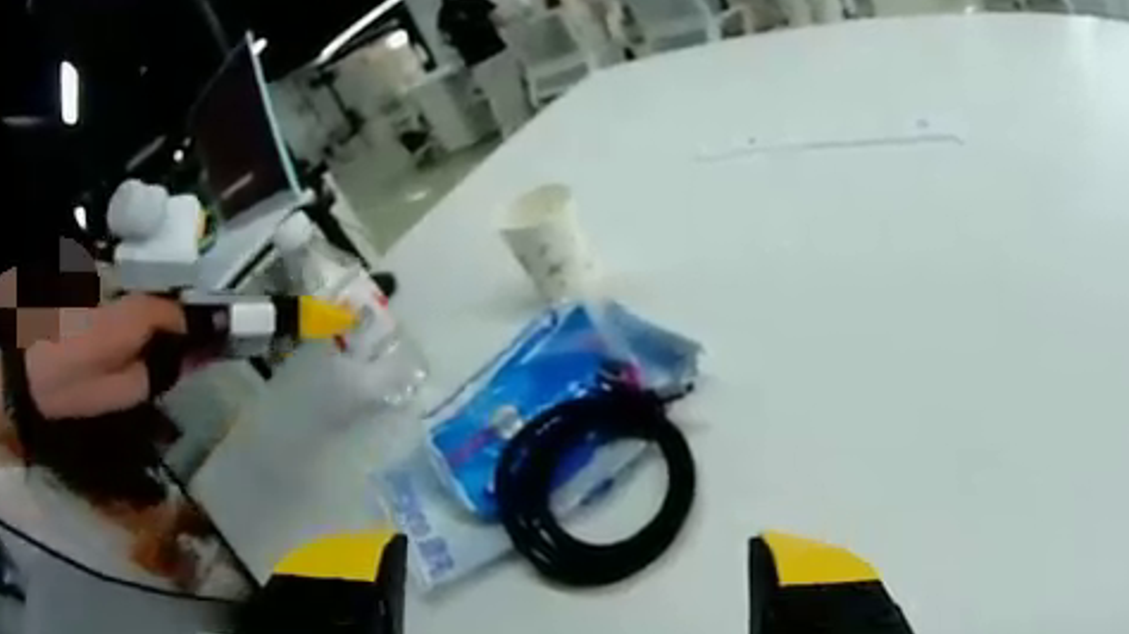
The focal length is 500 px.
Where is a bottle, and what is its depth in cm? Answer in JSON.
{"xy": [320, 270], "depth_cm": 33.8}
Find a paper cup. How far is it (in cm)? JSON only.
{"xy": [544, 234], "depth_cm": 37.5}
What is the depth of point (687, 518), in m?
0.23
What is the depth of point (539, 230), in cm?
37.2
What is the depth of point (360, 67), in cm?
437.4
